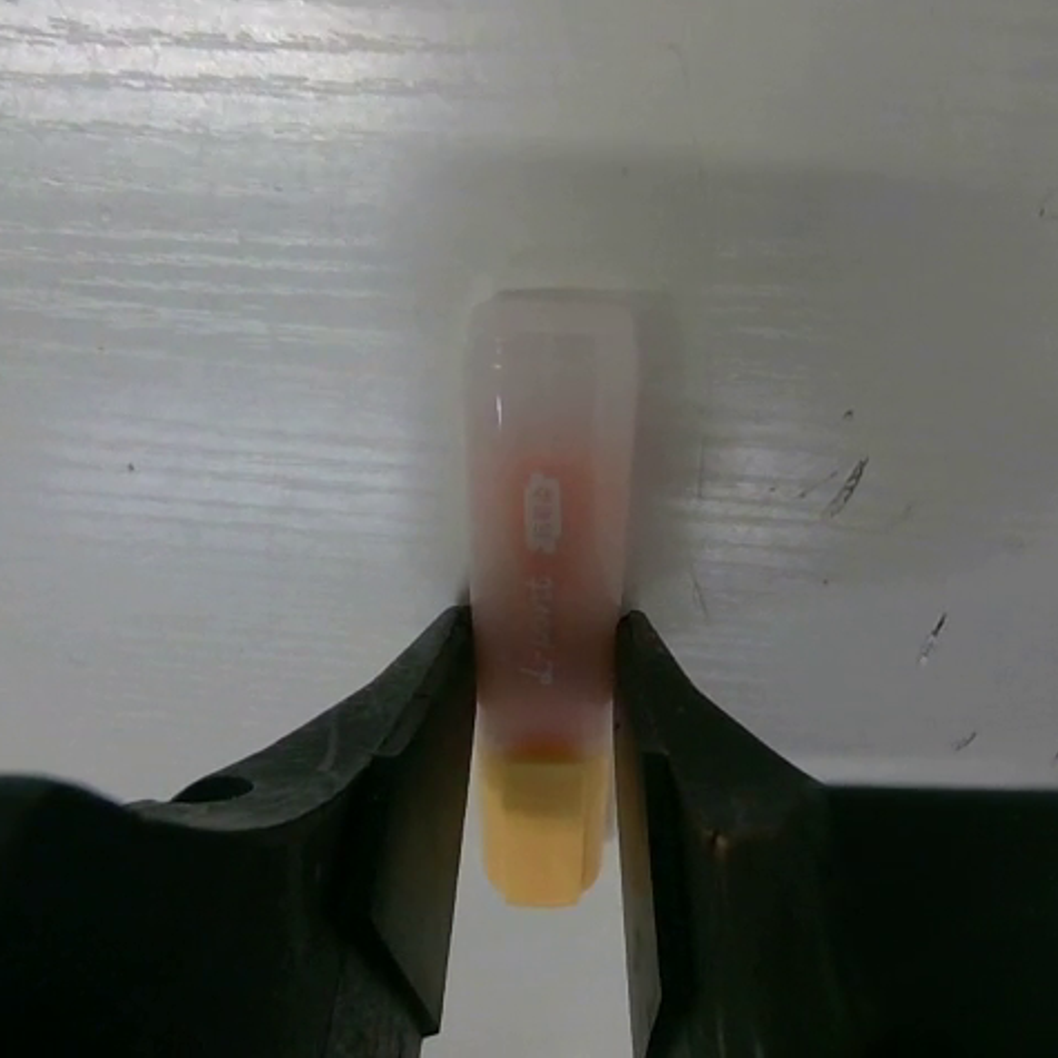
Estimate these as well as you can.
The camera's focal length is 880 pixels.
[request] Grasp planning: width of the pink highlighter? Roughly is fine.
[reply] 24 millimeters wide.
